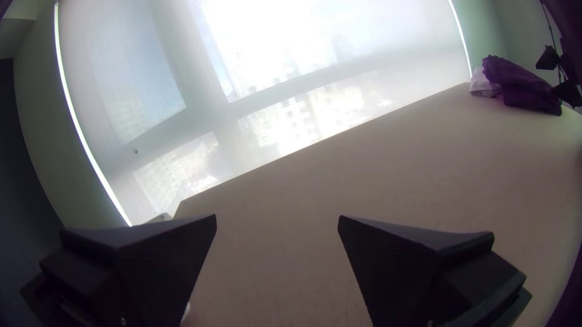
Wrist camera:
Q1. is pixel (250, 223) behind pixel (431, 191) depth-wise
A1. Yes.

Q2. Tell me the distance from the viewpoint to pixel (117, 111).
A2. 57.2 centimeters.

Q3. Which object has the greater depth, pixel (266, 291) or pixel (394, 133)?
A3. Pixel (394, 133).

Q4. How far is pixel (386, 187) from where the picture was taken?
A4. 26.8 centimeters.

